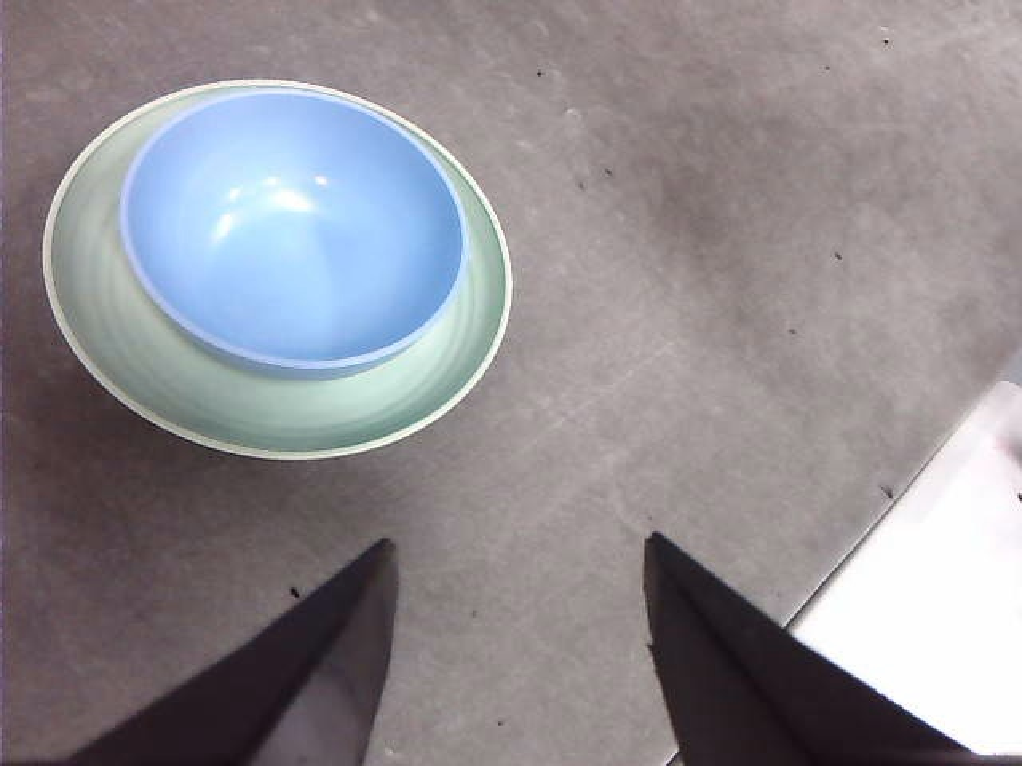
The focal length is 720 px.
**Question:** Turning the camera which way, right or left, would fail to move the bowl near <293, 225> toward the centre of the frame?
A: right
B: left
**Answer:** A

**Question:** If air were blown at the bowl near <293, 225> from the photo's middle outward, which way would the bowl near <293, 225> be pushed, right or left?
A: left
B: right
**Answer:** A

